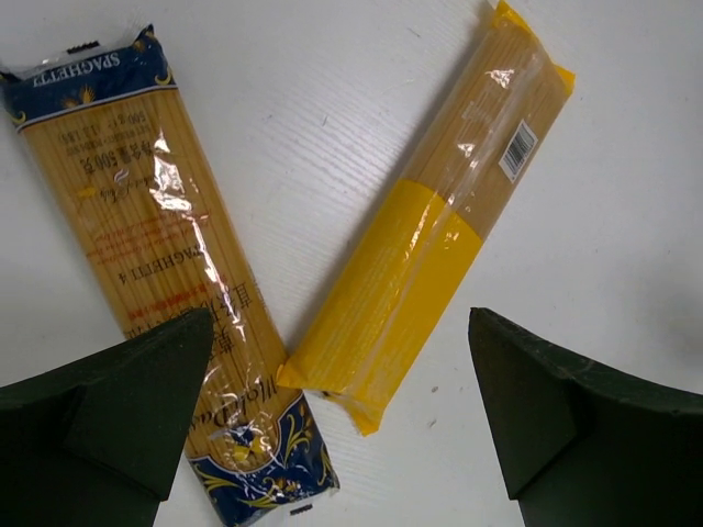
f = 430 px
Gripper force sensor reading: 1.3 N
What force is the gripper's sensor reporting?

1.3 N

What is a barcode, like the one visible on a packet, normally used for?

Scanning to identify a product

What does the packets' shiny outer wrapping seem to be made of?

It seems to be made of thin plastic film.

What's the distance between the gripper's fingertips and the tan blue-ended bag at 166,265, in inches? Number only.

4.6

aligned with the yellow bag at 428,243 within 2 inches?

No.

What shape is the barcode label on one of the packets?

The barcode label is rectangular.

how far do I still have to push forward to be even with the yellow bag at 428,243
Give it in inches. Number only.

4.1

